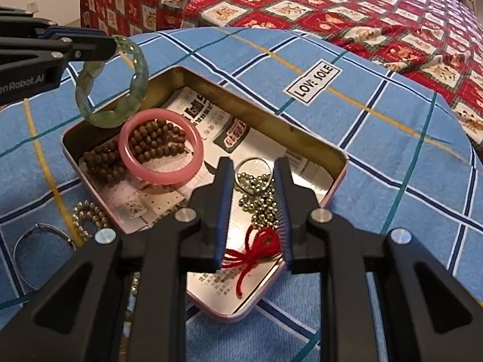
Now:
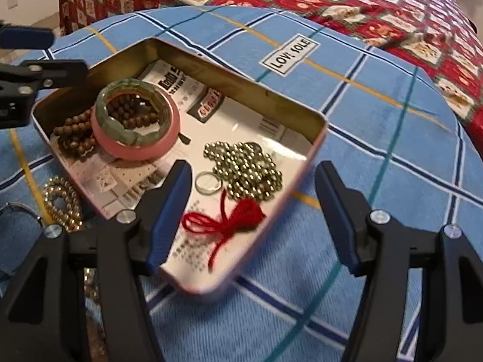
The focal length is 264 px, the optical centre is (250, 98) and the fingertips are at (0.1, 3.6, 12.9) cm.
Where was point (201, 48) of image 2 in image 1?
[226, 74]
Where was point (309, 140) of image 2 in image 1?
[329, 173]
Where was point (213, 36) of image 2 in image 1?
[237, 62]
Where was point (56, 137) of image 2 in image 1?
[85, 163]
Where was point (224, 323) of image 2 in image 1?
[244, 340]
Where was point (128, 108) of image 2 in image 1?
[156, 136]
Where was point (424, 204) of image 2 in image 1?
[434, 234]
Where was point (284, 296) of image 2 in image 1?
[299, 318]
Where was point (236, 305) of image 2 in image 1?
[256, 325]
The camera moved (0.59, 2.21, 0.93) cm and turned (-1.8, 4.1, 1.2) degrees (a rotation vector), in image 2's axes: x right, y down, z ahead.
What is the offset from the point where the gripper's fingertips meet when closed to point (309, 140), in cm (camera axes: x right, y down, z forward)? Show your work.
Match in image 1: (329, 173)
Lens distortion: too large to triangulate
Depth by eye ≈ 21.3 cm
Right of the camera = (x - centre x) × depth / focal length = (309 - 250) × 21.3 / 264 = 4.8 cm
Down from the camera = (y - centre y) × depth / focal length = (140 - 98) × 21.3 / 264 = 3.4 cm
Offset = (right, down, depth) - fingertips = (4.8, 3.4, 21.3) - (0.1, 3.6, 12.9) = (4.7, -0.2, 8.4) cm
Would closing now pinch that exact spot? no
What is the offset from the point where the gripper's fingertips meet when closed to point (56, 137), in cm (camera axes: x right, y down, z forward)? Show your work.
Match in image 1: (85, 163)
Lens distortion: too large to triangulate
Depth by eye ≈ 19.1 cm
Right of the camera ≈ -17.6 cm
Down from the camera ≈ 3.5 cm
Offset = (right, down, depth) - fingertips = (-17.6, 3.5, 19.1) - (0.1, 3.6, 12.9) = (-17.7, -0.1, 6.2) cm
Would closing now pinch that exact spot? no
